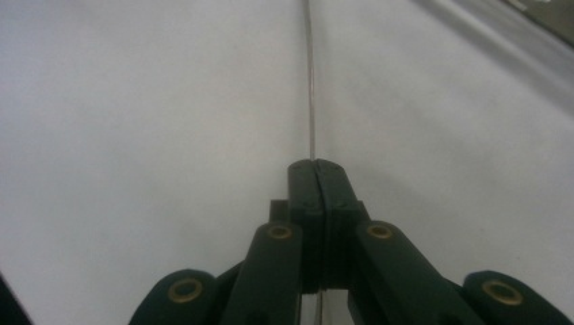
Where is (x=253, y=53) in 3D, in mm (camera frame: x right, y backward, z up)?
(-15, -139, 51)

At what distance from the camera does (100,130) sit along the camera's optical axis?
0.138 metres

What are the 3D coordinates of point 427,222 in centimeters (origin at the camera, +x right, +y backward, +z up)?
(5.6, -11.6, -2.4)

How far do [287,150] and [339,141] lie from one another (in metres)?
0.022

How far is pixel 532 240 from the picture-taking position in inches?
4.37

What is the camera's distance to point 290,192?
84 mm

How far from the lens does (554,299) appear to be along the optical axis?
4.19 inches

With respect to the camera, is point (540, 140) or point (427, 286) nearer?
point (427, 286)

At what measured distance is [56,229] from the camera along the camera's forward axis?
0.130 metres

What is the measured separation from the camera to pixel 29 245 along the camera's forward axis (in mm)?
130

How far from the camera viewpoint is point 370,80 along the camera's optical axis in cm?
13.0

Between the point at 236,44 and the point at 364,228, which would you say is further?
the point at 236,44

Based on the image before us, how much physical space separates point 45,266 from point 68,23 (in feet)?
0.396

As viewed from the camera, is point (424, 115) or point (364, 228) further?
point (424, 115)

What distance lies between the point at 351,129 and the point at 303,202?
59 mm

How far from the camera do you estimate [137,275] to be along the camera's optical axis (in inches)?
4.81

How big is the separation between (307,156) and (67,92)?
12.3 centimetres
